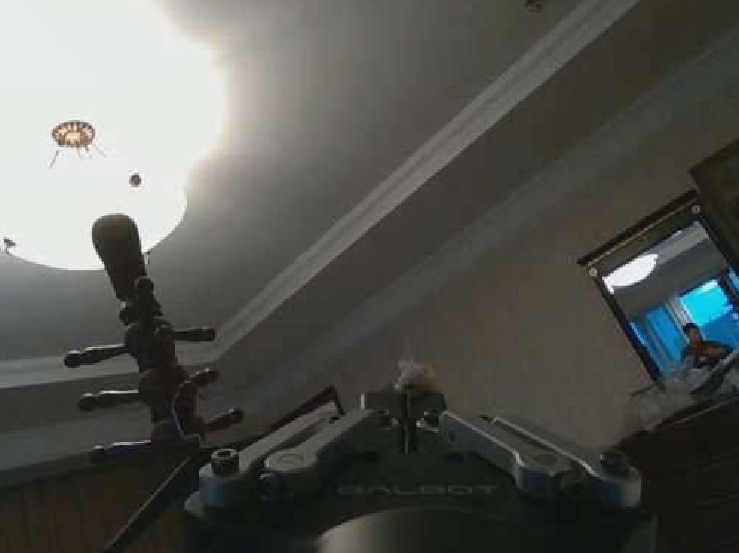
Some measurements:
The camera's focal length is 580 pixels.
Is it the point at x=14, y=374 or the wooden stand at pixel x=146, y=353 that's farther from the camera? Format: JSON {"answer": "point at x=14, y=374"}
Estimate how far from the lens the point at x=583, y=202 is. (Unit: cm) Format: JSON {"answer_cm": 356.6}
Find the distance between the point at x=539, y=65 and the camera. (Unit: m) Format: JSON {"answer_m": 2.706}
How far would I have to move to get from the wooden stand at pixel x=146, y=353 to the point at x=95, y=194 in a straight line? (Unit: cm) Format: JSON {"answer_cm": 104.9}
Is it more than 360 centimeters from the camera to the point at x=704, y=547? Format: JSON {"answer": false}
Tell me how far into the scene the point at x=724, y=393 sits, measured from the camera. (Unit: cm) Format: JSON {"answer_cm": 269.6}
